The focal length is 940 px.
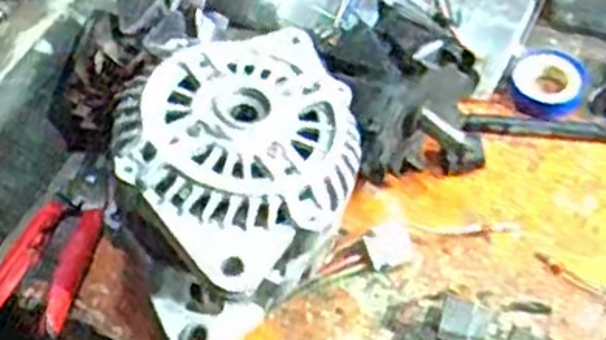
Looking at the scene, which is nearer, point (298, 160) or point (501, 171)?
point (298, 160)

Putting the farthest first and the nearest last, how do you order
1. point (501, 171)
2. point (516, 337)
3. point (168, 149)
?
point (501, 171) > point (516, 337) > point (168, 149)

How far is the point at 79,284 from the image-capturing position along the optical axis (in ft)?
1.994

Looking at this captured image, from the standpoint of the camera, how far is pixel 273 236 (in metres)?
0.485

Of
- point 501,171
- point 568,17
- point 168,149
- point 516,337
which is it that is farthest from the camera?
point 568,17

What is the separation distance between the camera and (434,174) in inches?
25.56

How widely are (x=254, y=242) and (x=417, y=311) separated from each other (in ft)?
0.495

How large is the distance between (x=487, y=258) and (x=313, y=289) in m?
0.114

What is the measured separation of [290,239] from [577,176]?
0.243 meters

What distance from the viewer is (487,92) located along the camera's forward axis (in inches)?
26.67

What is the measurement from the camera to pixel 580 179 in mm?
634

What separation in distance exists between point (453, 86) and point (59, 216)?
0.914ft

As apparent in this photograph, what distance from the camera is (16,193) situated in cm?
64.8

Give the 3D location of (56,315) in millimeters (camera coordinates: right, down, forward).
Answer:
(-153, 91, 586)

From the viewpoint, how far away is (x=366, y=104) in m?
0.578

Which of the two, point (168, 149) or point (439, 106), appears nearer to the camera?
point (168, 149)

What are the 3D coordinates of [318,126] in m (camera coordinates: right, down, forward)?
(0.009, -0.024, 0.525)

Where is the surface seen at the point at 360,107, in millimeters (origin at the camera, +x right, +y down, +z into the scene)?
(35, -38, 579)

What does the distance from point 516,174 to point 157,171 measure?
0.269 meters

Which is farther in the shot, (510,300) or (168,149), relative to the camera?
(510,300)

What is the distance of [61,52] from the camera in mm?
656

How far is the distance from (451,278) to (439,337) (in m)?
0.045

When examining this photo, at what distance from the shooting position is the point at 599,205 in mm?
623
